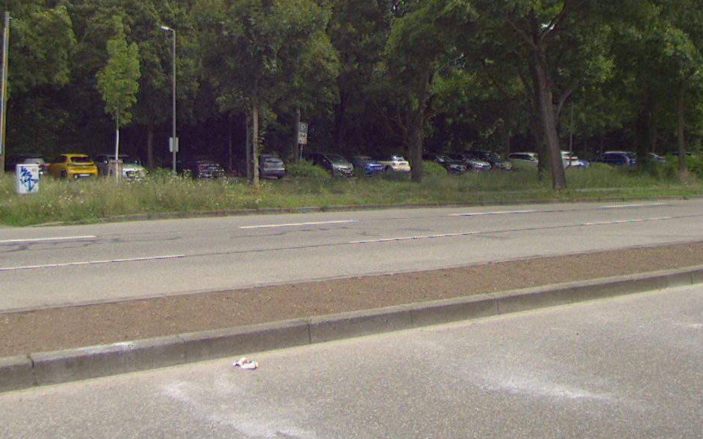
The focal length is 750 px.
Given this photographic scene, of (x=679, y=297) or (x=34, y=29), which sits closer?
(x=679, y=297)

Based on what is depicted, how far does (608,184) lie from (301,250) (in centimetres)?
1983

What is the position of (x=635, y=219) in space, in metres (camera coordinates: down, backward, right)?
(-0.05, -15.72, 5.50)

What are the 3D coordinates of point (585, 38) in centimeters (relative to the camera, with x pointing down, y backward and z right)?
(-641, -2817, 841)

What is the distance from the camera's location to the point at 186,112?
130 feet

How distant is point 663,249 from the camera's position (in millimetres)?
9918

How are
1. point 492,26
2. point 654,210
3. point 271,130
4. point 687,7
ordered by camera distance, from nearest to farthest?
point 654,210 → point 492,26 → point 687,7 → point 271,130

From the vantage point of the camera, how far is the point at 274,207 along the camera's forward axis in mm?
19559

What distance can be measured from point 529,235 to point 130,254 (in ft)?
21.1

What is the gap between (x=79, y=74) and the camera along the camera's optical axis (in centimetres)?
4121

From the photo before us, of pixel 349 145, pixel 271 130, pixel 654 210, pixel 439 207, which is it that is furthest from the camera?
pixel 349 145

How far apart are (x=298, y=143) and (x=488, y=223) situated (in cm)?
3882

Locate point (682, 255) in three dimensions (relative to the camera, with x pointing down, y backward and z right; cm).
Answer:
(36, -926, 372)

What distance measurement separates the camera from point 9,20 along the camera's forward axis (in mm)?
32040

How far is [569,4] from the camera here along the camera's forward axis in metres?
27.6

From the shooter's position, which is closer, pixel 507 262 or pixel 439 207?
pixel 507 262

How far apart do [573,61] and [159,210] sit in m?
18.0

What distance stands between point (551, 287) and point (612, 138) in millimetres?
72332

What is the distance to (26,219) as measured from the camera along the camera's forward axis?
1583cm

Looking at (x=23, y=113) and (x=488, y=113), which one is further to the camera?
(x=488, y=113)

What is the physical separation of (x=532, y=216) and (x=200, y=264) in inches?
356

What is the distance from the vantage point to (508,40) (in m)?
25.8

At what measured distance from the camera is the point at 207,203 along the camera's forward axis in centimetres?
1848
